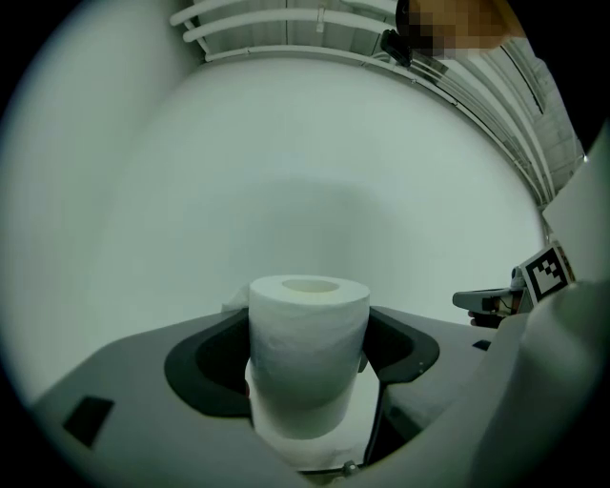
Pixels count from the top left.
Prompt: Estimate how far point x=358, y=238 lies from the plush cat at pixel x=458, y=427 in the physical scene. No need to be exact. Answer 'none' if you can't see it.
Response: none

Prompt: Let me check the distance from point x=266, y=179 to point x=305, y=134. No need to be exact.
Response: 22cm

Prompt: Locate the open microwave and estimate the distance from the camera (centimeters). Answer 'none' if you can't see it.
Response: none

